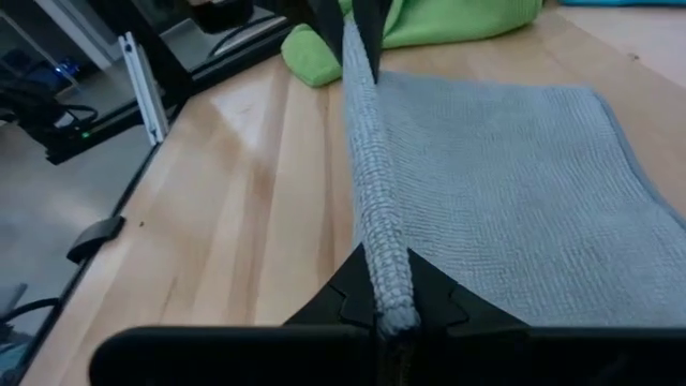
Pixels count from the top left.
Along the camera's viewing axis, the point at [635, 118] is 14.7 cm out.
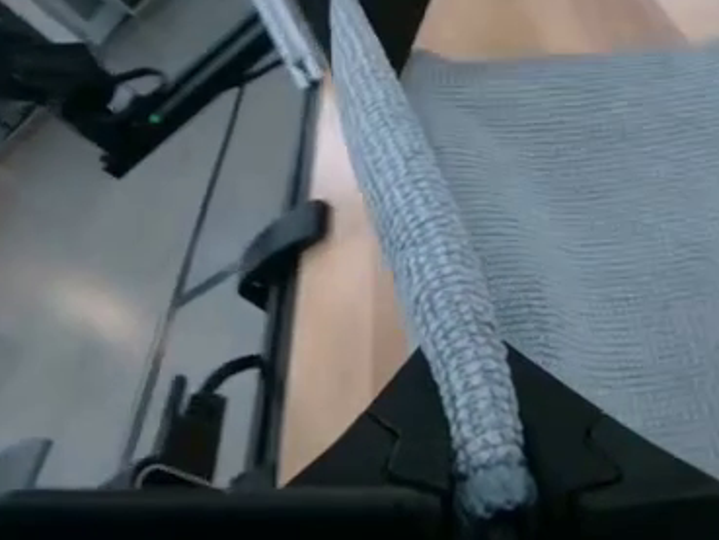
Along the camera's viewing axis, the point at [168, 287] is 239.4 cm out.
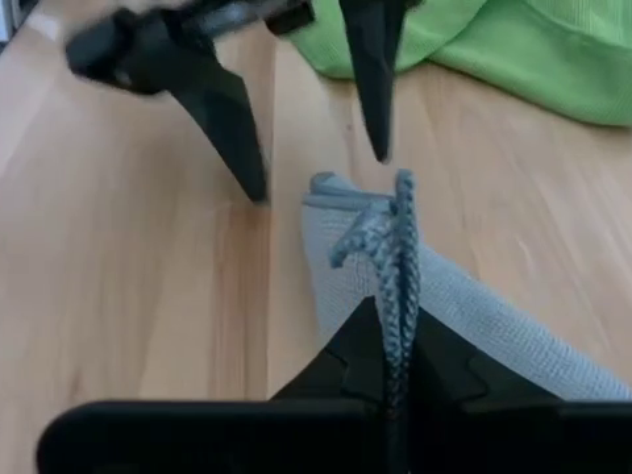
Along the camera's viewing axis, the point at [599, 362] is 16.2 cm out.
